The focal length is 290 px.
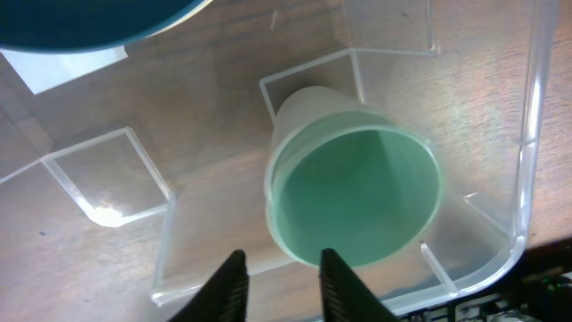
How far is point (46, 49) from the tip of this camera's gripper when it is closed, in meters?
0.127

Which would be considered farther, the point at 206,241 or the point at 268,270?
the point at 268,270

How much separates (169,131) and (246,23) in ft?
0.316

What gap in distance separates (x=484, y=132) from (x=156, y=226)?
30.1 centimetres

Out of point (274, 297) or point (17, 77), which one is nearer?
point (17, 77)

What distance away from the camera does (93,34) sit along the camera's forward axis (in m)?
0.125

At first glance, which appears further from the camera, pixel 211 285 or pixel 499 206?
pixel 499 206

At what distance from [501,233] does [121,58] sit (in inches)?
15.46

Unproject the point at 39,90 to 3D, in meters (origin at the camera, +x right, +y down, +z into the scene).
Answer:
(-0.169, -0.048, 0.196)

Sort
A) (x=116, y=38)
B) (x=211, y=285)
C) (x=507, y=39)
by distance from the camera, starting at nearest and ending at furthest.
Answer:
(x=211, y=285)
(x=116, y=38)
(x=507, y=39)

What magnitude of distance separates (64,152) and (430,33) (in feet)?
0.934

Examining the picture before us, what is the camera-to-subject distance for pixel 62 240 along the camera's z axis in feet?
0.836

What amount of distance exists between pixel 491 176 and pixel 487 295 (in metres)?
0.149

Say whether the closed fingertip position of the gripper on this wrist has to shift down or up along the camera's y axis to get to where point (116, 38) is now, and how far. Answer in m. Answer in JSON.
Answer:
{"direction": "up", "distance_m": 0.086}

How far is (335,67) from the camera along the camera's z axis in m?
0.211

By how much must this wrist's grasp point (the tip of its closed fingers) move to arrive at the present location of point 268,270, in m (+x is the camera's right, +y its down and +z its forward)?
(-0.018, 0.079, 0.205)

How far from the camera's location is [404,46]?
20.9cm

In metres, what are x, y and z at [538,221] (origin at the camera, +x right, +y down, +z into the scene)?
(0.271, 0.064, 0.310)

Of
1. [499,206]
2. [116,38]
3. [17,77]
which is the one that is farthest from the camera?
[499,206]

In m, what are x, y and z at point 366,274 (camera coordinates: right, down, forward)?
(0.088, 0.125, 0.322)

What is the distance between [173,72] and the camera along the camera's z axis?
20.0cm

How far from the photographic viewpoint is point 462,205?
28.7cm

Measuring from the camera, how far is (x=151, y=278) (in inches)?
11.32

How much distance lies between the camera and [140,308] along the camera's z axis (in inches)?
12.03

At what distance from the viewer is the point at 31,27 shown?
12.5 centimetres

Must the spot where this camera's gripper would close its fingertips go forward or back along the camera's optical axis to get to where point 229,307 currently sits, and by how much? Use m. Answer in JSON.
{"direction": "back", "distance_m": 0.028}

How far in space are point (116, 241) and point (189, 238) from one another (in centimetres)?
6.4
